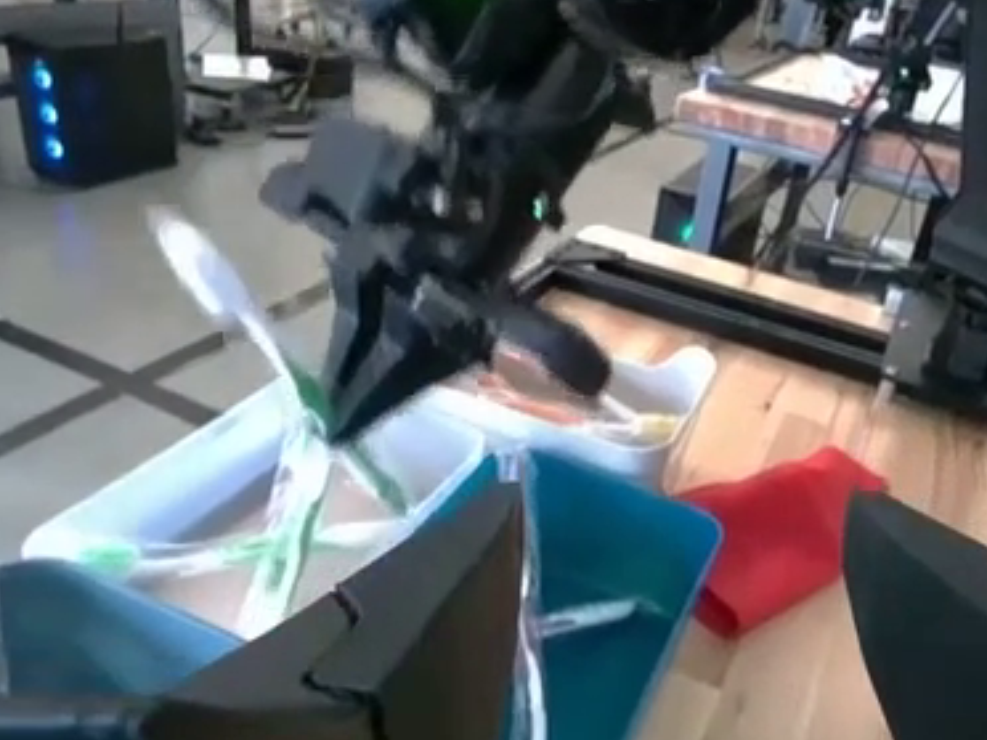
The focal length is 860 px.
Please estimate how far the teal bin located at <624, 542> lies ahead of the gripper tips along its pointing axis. The teal bin located at <624, 542> is 296 millimetres ahead.
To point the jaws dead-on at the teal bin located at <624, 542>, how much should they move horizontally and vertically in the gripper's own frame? To center the teal bin located at <624, 542> on the tool axis, the gripper moves 4 millimetres left and 170 millimetres down.
